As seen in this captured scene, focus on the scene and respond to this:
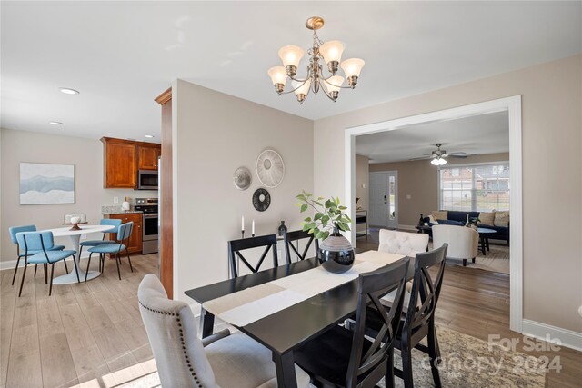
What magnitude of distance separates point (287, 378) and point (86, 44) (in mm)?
2634

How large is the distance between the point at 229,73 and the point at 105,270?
408 cm

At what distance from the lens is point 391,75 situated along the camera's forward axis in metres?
2.60

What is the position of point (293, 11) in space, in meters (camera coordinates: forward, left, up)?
(1.66, -0.01, 1.16)

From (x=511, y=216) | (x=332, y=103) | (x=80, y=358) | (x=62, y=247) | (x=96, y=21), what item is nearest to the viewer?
(x=96, y=21)

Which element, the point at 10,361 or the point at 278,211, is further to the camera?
the point at 278,211

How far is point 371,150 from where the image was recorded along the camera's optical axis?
269 inches

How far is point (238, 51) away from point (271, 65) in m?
0.34

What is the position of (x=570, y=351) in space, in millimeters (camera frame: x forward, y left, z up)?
(2168, -2313, -1301)

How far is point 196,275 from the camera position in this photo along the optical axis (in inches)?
109

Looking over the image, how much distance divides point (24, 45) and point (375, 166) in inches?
383

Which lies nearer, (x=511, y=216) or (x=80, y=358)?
(x=80, y=358)

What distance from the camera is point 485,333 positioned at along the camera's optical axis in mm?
2426

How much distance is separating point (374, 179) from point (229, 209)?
8128 mm

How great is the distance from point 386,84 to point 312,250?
2631 millimetres

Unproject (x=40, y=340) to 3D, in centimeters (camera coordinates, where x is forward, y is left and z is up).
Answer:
(233, 223, -130)

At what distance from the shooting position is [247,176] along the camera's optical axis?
328 cm

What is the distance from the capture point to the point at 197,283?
2787 mm

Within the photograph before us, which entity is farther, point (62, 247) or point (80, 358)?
point (62, 247)

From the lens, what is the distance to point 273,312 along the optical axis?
1335mm

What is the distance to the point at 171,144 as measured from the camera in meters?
2.79

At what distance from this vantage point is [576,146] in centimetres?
219

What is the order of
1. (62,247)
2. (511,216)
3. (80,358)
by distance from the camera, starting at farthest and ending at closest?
(62,247), (511,216), (80,358)
